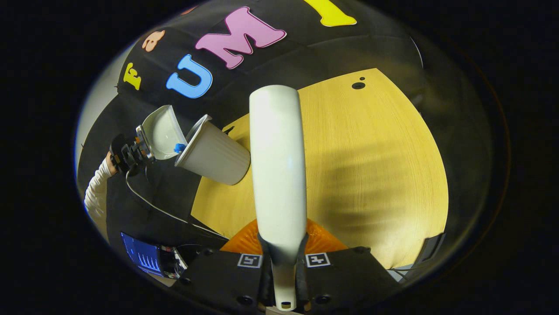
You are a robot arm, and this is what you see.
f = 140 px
> What's the spatial distance between point column 390, row 119 and point column 309, row 150 in cm? Tell me briefly.
Around 27.9 centimetres.
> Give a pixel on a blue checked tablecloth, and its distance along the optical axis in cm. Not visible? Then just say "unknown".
unknown
> Checking: how far is point column 208, row 186 from my camera right now in cm? Tell me briefly.
Somewhere near 72.3 centimetres.
> Locate the white-backed small broom and estimate the distance from the camera (cm). Not visible? Then just say "unknown".
column 277, row 166, 9.7 centimetres
